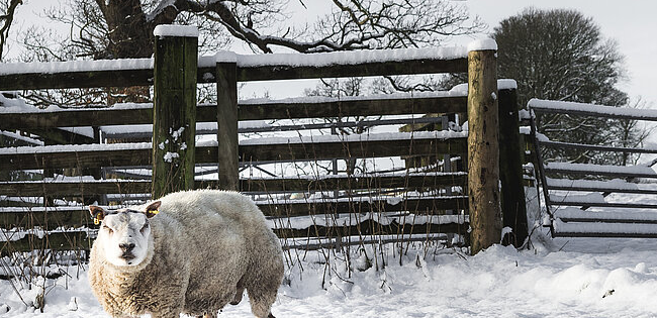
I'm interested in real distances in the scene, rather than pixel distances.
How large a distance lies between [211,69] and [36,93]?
972 cm

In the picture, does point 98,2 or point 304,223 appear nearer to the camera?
point 304,223

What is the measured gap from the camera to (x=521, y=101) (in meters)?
22.3

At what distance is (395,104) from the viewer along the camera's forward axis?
699cm

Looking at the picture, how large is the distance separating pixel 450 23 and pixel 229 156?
9439mm

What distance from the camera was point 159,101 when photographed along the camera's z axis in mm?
6531

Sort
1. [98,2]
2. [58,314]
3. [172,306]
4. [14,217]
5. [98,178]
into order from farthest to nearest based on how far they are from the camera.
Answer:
[98,2] → [98,178] → [14,217] → [58,314] → [172,306]

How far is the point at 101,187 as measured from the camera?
7.38 metres

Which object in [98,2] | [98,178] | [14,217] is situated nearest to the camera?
[14,217]

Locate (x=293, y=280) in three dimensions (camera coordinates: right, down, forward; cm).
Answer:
(-26, 91, 668)

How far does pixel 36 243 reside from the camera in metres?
7.20

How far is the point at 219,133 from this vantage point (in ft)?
22.2

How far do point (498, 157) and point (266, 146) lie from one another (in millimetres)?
1889

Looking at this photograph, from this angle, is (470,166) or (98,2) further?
(98,2)

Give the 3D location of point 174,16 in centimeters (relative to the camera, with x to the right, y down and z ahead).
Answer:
(-259, -241, 1486)

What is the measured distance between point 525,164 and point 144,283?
582cm

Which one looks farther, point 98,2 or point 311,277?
point 98,2

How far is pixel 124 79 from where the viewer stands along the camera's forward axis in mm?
6847

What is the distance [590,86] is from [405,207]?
17.2 meters

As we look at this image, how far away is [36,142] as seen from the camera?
37.3 feet

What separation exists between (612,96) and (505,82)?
1721 cm

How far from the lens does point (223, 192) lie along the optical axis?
4277mm

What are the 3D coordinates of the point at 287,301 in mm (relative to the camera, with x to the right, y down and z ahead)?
(-286, 1015, 6322)
